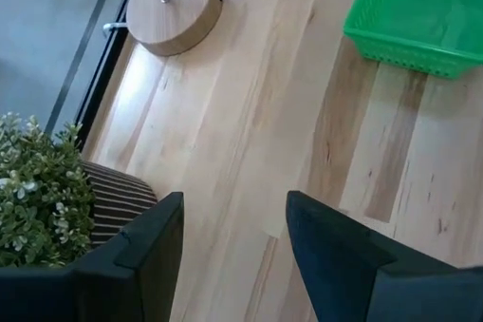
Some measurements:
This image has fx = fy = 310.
> Relative to the hand, does the green basket at pixel 427,26 fall on the left or right?
Right
